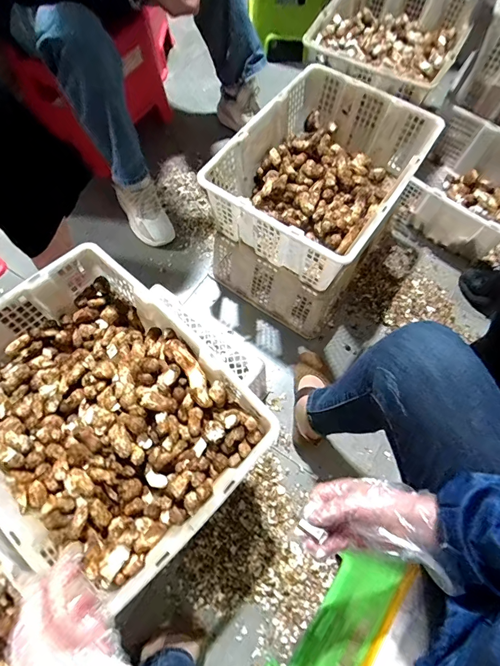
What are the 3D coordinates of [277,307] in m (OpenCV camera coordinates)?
(0.074, -0.069, 0.999)

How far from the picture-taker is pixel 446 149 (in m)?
1.48

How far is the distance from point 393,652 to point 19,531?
50.9cm

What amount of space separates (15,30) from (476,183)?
1.33 meters

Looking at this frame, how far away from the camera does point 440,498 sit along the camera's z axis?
38.9 centimetres

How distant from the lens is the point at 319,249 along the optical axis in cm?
69.8

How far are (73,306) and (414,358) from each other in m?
0.61

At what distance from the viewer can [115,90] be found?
79.0 cm

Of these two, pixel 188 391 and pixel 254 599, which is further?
pixel 254 599

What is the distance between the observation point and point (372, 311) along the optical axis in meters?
1.04

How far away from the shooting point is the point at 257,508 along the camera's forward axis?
79.6 centimetres

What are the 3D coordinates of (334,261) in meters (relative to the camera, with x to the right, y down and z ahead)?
(0.158, -0.134, 0.703)

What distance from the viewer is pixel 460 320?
1025 mm

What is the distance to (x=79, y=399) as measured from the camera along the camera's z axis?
0.65 m

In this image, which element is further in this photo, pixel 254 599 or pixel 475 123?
pixel 475 123

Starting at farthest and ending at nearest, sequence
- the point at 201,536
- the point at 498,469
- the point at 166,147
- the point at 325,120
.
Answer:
the point at 166,147 → the point at 325,120 → the point at 201,536 → the point at 498,469

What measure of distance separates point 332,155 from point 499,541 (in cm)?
94.6

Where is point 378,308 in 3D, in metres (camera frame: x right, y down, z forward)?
(0.354, -0.067, 1.038)

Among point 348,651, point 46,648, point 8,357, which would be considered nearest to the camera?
point 46,648

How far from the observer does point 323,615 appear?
669 mm

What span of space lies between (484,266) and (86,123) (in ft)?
3.58

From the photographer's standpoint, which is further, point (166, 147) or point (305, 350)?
point (166, 147)

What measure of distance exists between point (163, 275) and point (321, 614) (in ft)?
2.84
